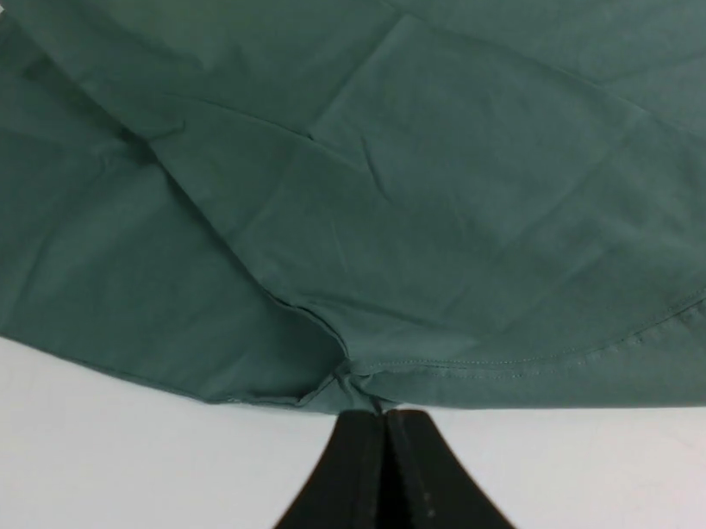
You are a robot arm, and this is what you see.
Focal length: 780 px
camera-to-surface at (145,248) distance (cm) = 44.4
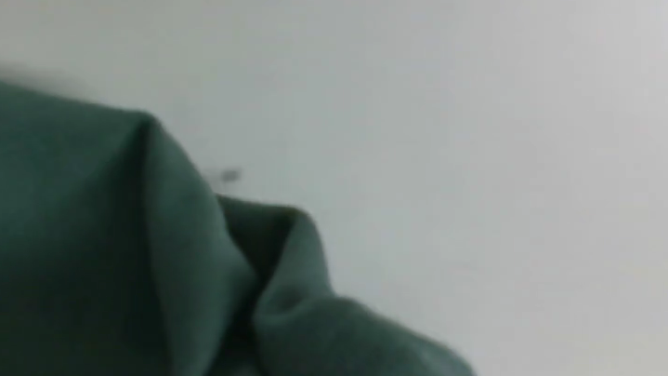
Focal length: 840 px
camera-to-surface at (142,370) distance (cm) = 12.0
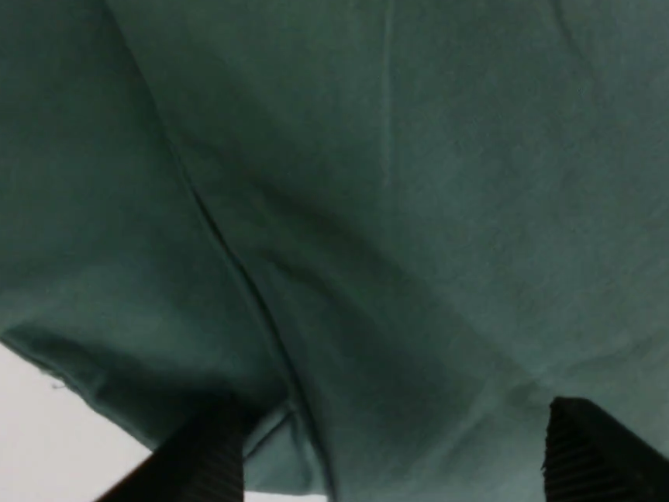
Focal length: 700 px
camera-to-surface at (124,188) distance (cm) = 15.4
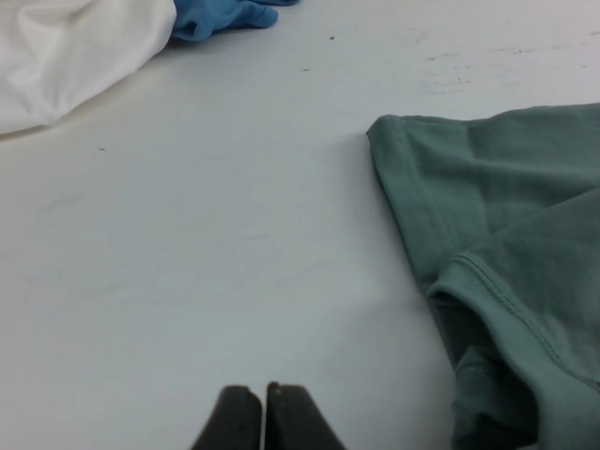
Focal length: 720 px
camera-to-surface at (77,236) distance (cm) = 34.1
